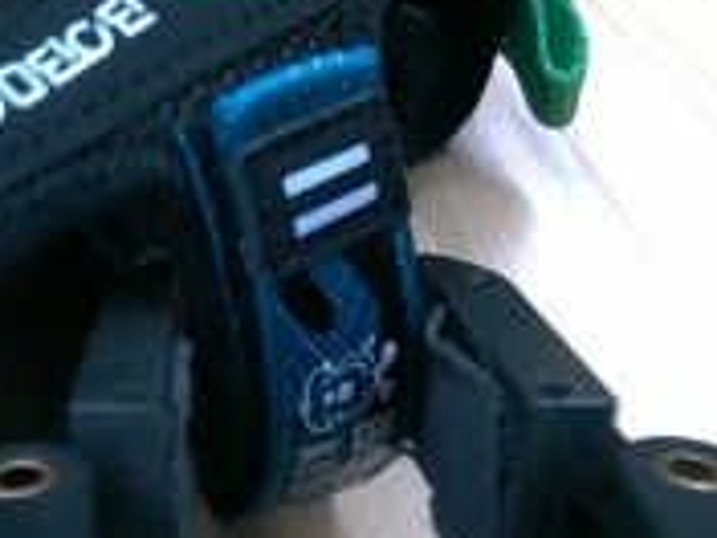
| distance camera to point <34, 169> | 75 millimeters. |
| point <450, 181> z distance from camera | 161 millimeters. |
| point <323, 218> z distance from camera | 79 millimeters. |
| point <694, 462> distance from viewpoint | 74 millimeters. |
